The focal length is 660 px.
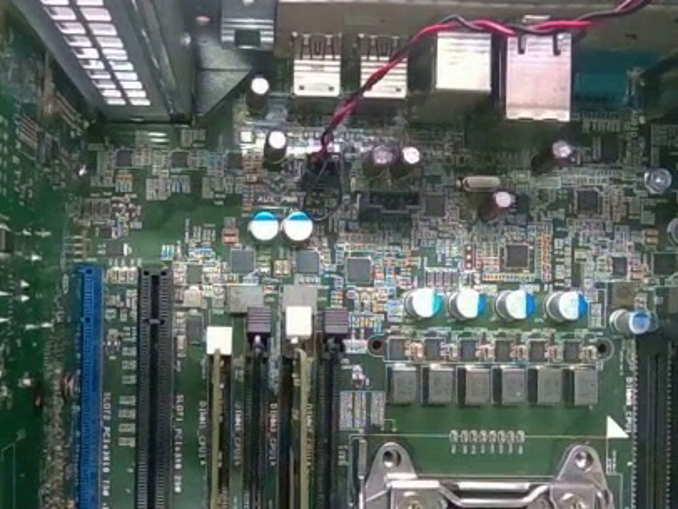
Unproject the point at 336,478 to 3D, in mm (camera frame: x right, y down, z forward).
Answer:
(-1, 63, 184)

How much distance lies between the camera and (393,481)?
185 mm

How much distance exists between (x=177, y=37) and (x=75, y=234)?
0.055m

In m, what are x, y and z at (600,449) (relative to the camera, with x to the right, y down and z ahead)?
(0.076, 0.057, 0.198)

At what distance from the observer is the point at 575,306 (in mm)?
193

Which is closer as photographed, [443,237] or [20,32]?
[20,32]

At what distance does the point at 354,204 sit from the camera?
0.195 meters

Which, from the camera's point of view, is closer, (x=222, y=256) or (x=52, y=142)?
(x=52, y=142)

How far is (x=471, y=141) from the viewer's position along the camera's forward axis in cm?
20.1

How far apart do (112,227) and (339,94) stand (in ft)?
0.241

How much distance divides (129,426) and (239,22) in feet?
0.369

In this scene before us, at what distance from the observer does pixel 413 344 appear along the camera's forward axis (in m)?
0.193

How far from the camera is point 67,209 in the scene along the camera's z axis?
0.157 m

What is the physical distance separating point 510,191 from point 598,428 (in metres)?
0.074

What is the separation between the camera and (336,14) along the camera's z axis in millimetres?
168

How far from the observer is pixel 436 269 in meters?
0.196

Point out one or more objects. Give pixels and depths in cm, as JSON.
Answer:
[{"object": "motherboard", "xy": [533, 214], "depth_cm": 20.2}]
